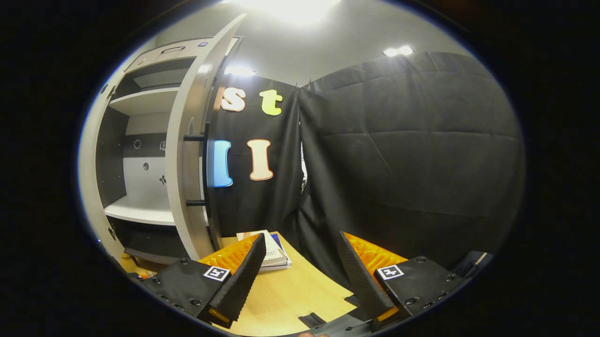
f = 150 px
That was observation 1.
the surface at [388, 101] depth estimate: 527 mm
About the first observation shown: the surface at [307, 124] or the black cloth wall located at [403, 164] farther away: The surface at [307, 124]
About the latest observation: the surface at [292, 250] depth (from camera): 750 mm
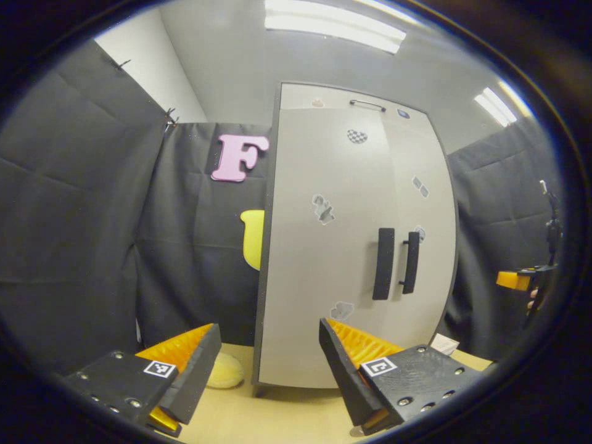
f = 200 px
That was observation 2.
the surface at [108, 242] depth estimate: 541 mm
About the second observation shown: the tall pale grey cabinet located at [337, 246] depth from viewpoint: 415 mm
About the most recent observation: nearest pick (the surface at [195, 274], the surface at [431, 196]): The surface at [431, 196]
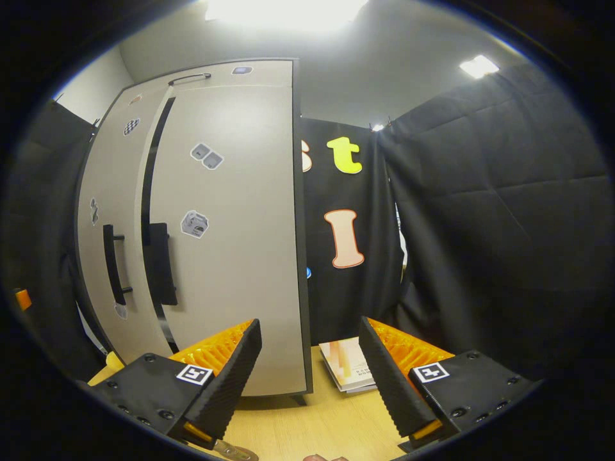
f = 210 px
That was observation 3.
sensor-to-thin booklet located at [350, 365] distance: 512 mm
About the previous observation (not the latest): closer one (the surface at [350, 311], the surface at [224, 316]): The surface at [350, 311]
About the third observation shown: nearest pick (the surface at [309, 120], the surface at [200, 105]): The surface at [200, 105]
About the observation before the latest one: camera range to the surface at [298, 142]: 443 mm
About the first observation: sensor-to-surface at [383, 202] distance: 597 mm
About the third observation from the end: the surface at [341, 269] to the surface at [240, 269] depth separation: 775 mm
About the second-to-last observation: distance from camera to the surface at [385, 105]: 507 mm
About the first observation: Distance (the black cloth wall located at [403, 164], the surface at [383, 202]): 216 mm
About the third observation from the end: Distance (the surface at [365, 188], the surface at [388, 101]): 491 mm
